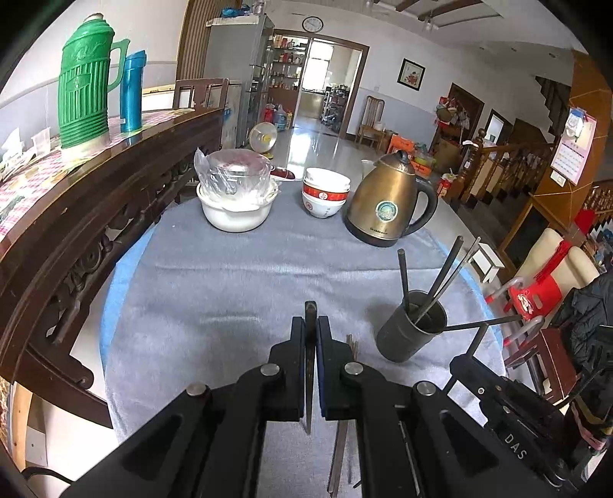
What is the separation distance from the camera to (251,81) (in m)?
2.027

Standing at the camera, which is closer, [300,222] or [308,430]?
[308,430]

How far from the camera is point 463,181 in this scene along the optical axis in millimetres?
2546

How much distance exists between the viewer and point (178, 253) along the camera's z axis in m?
0.419

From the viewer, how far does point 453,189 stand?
2.724 metres

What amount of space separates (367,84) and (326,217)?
430.4 cm

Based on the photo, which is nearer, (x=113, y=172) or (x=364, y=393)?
(x=364, y=393)

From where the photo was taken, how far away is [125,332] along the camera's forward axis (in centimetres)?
27.6

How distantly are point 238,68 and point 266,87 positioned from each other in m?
1.225

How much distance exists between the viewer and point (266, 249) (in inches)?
18.94

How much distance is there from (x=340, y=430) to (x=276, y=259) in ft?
1.081

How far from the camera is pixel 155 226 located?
45.7cm

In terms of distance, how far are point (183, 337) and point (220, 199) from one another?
26.5 cm

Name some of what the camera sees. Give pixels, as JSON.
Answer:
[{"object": "dark chopstick", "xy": [310, 367]}]

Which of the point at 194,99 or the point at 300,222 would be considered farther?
the point at 194,99

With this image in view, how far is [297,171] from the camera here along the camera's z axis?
2.384 m

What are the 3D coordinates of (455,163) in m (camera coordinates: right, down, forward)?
(2.931, -1.954, 3.628)

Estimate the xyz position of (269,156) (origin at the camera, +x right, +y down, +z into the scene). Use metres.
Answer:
(-0.423, -1.247, 2.535)
